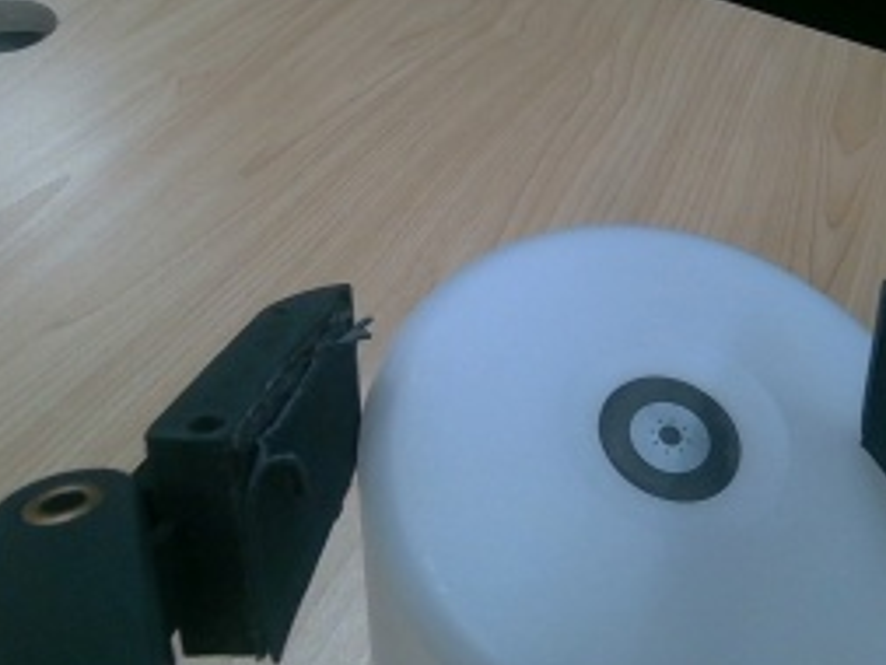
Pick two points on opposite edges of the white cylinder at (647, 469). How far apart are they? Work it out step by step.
Physical span: about 6.2 cm
Endpoints: (362, 469), (877, 469)
Span in the image = 877 - 362 = 515 px
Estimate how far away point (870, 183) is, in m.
0.35
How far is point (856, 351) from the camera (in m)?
0.10
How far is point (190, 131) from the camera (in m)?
0.31
